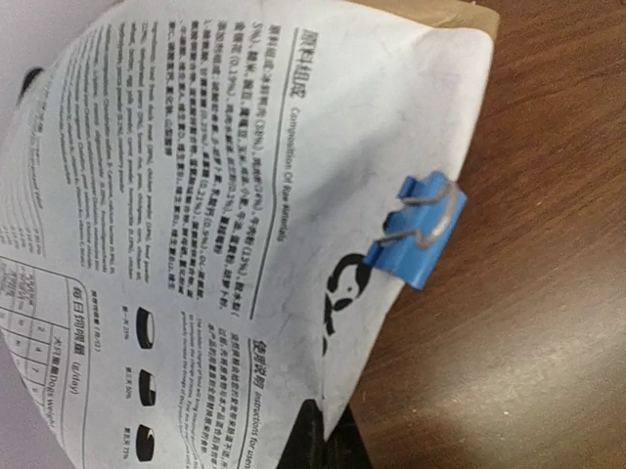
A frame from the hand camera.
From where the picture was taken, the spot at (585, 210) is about 17 centimetres away.
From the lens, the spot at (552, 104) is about 17 centimetres away.
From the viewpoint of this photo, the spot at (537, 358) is 18 centimetres away.
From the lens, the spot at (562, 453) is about 18 centimetres away.
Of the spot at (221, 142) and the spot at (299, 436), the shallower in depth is the spot at (299, 436).
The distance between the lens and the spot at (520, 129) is 18 centimetres.
